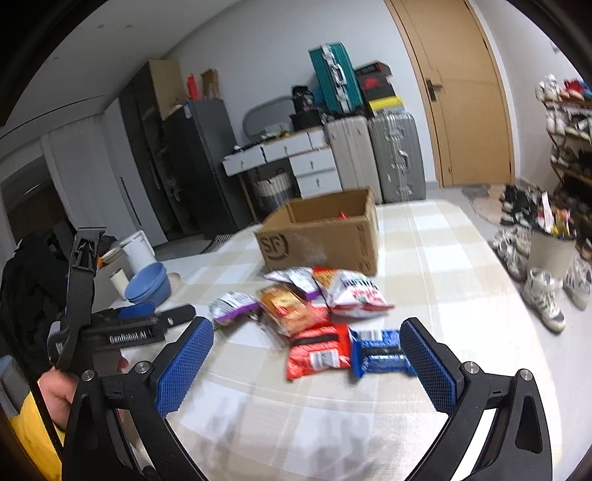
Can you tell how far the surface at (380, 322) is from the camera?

That's 29 cm.

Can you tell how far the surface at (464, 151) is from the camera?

That's 173 cm.

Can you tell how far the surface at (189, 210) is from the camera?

That's 256 cm.

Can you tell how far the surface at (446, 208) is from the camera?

That's 53 cm.

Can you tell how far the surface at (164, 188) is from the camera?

That's 248 cm.

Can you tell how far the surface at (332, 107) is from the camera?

That's 154 cm.

